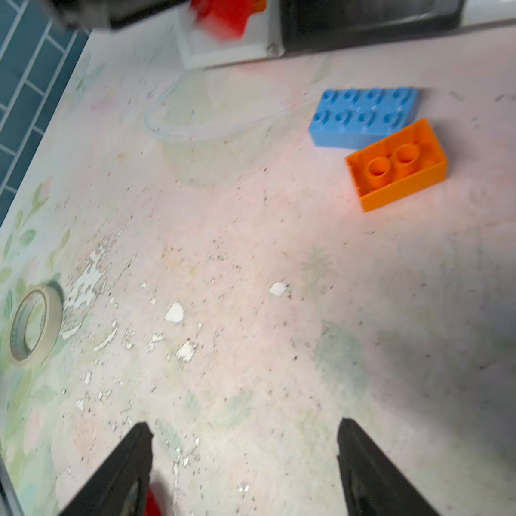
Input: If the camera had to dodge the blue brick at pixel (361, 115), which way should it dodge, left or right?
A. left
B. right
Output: A. left
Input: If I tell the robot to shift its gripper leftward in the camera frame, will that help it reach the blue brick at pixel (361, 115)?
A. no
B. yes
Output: A. no
